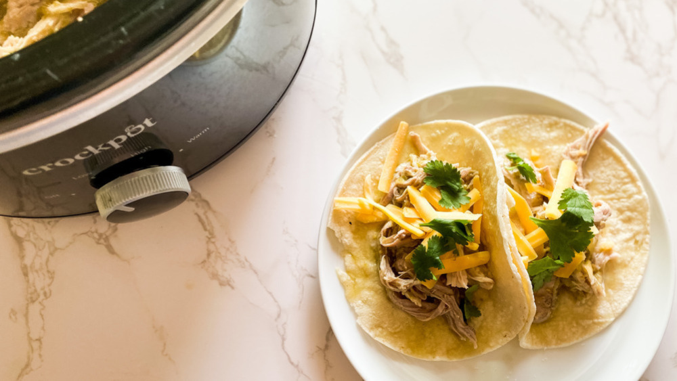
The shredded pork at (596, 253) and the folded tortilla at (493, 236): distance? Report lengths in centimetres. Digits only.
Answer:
8
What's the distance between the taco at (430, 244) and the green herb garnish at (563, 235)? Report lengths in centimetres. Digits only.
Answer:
8
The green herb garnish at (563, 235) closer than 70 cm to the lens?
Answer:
yes
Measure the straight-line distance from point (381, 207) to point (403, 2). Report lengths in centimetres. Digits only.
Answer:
16
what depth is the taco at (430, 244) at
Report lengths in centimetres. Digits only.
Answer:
43
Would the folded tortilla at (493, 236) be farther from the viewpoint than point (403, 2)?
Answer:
no
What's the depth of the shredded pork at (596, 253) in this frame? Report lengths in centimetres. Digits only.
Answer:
46
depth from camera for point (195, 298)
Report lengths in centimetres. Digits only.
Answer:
47
